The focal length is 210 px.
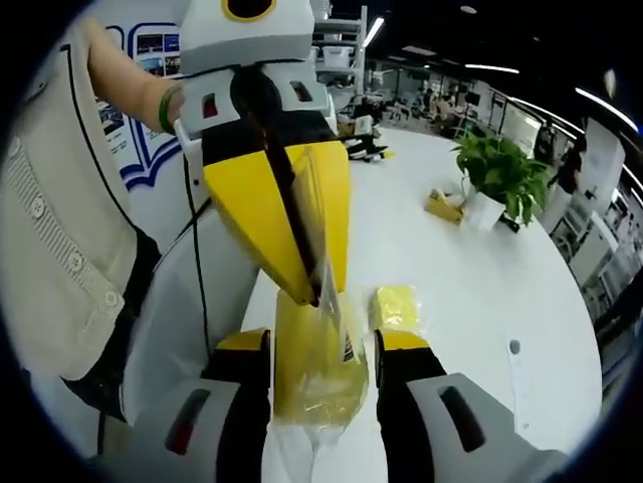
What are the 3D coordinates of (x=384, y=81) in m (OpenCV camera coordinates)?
(1.614, -4.135, 4.311)

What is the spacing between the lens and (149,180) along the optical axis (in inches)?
43.05

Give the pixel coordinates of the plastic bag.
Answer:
(319, 372)

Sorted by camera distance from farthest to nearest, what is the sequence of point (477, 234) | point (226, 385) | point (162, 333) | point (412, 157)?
point (412, 157) > point (477, 234) > point (162, 333) > point (226, 385)

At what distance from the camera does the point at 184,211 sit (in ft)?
5.167

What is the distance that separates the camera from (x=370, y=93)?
463.9 cm

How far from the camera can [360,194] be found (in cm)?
70.9

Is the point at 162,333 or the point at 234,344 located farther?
the point at 162,333

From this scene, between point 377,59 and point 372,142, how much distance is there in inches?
209.94

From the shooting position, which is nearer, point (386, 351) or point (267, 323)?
point (386, 351)

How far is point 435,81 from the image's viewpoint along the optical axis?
364.9 cm

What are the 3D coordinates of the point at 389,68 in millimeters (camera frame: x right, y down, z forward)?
(1725, -4396, 4031)

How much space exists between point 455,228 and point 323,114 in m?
0.655

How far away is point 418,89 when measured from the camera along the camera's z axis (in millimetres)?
4036

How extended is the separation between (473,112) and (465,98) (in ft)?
1.521

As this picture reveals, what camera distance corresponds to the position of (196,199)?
5.683 feet

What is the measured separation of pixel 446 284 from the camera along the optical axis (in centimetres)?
43.5

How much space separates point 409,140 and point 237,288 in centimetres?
143.4
